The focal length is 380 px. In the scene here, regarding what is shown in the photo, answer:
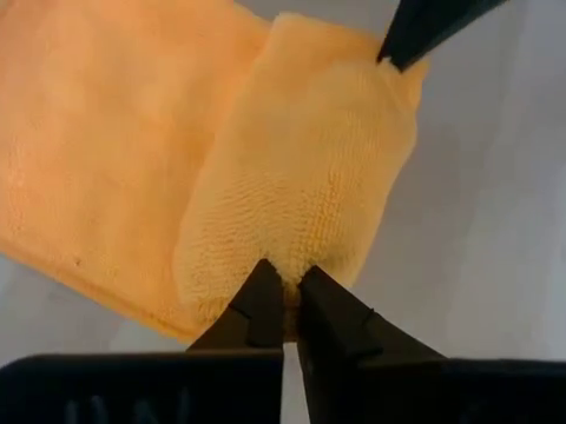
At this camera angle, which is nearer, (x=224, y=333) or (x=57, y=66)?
(x=224, y=333)

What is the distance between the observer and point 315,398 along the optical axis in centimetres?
8.3

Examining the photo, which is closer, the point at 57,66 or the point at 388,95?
the point at 388,95

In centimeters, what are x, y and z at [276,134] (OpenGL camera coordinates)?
(-0.3, 2.8, -13.9)

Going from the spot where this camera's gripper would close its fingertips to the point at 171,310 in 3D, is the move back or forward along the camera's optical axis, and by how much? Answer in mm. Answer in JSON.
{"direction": "forward", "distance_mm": 49}

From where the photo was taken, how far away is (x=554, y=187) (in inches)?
9.08

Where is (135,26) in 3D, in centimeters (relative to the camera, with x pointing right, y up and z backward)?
(-7.4, 9.3, -18.5)

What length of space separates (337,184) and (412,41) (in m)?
0.069

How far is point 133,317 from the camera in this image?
0.156 meters

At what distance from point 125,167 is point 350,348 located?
14.2 cm

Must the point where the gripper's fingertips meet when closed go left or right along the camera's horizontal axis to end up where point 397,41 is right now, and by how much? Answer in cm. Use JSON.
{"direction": "right", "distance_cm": 4.3}

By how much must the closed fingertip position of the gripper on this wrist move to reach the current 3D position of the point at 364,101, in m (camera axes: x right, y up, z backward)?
(0.028, 0.061, -0.033)

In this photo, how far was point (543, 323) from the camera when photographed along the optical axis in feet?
0.680

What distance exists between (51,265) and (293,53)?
0.134 meters

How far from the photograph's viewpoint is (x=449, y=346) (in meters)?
0.191

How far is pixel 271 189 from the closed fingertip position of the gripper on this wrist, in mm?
34

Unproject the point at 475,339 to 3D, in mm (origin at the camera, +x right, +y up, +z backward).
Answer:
(95, -64, -195)

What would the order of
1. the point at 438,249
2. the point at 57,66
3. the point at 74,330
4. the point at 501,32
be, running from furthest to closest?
the point at 501,32 → the point at 438,249 → the point at 57,66 → the point at 74,330

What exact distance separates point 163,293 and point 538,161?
0.222 meters

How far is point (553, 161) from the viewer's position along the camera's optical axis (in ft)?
0.771

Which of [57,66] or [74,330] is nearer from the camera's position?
[74,330]

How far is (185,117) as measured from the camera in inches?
7.19

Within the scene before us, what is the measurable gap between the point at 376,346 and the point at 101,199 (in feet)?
0.463

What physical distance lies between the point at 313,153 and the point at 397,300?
3.81 inches

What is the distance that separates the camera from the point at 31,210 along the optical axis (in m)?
0.154

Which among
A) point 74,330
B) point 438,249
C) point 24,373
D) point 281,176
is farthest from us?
point 438,249

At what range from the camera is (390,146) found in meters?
0.142
